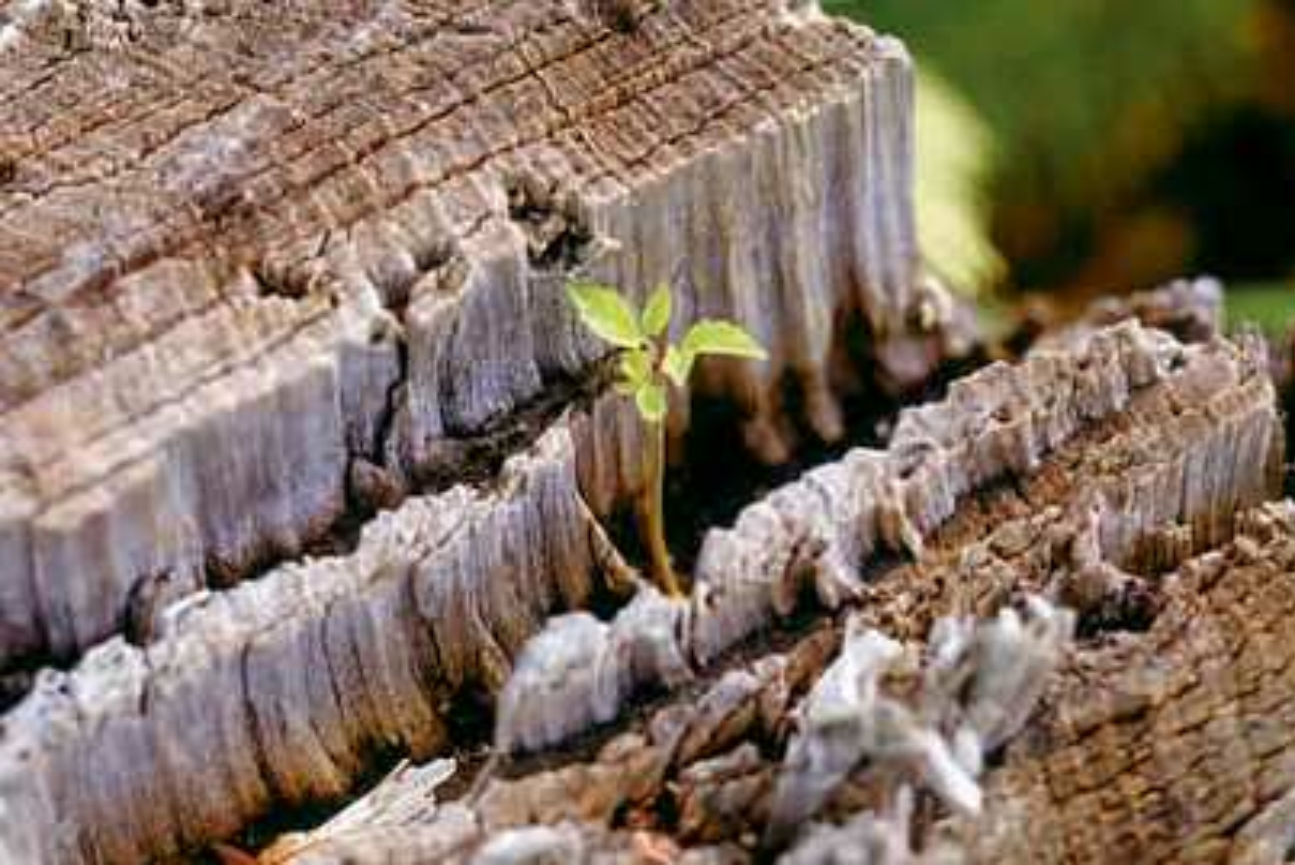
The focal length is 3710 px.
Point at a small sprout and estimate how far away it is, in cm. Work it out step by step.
Pixel: (657, 381)
Edge pixels: (653, 291), (673, 593)
Size in pixels = √((673 − 653)² + (593 − 291)²) = 303 px
Actual size ≈ 5.1 cm
Distance from the camera = focal length × actual size / size in pixels = 3710 × 5.1 / 303 = 62.4 cm
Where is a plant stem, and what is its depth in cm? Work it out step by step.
Pixel: (657, 516)
Edge pixels: (653, 426), (669, 596)
Size in pixels = √((669 − 653)² + (596 − 426)²) = 171 px
Actual size ≈ 3.0 cm
Distance from the camera = focal length × actual size / size in pixels = 3710 × 3.0 / 171 = 65.1 cm
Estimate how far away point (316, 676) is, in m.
0.593
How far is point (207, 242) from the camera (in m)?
0.607
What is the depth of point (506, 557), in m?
0.611
